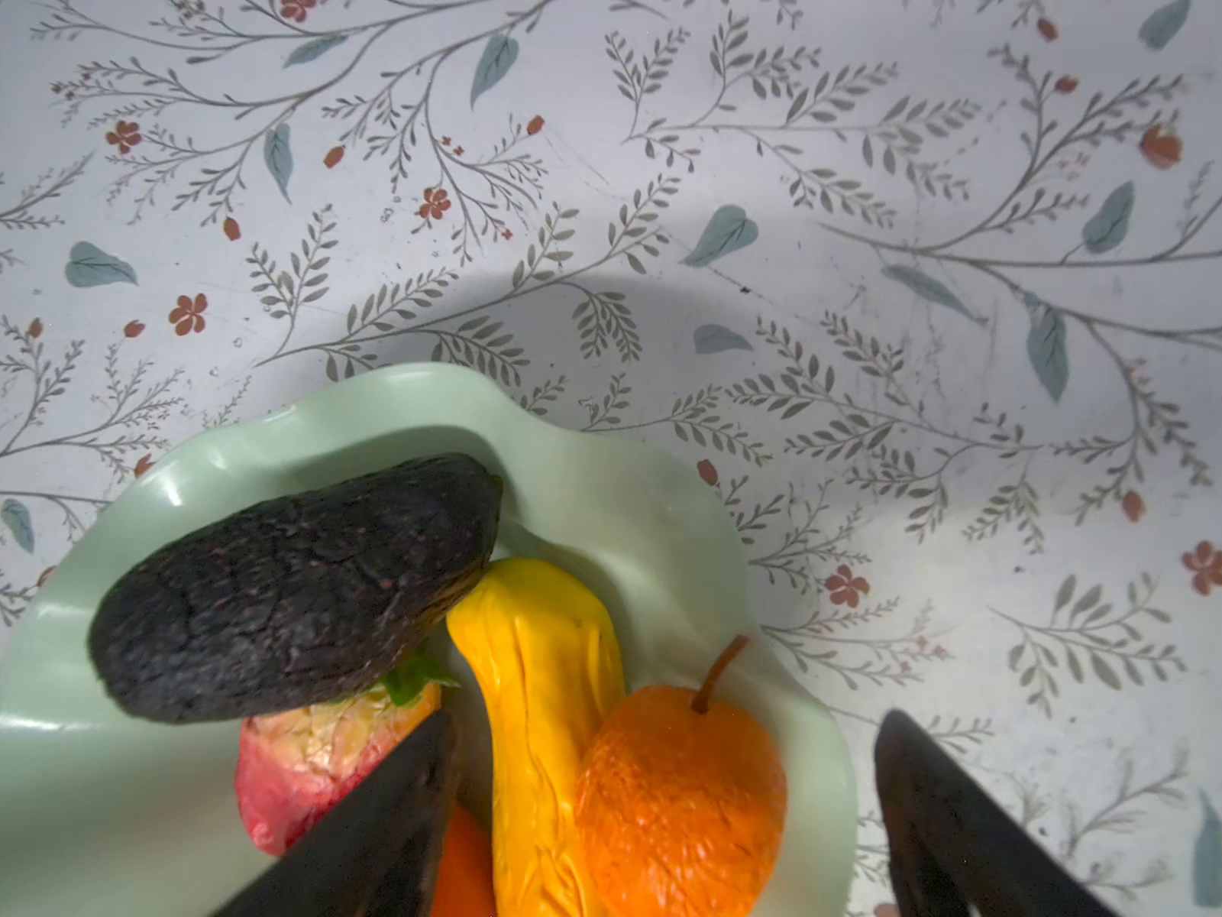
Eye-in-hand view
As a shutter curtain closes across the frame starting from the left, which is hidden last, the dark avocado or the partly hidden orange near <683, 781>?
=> the partly hidden orange
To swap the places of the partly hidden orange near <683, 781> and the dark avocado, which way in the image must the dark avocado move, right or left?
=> right
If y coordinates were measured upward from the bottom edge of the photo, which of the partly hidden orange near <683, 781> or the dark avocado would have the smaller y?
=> the partly hidden orange
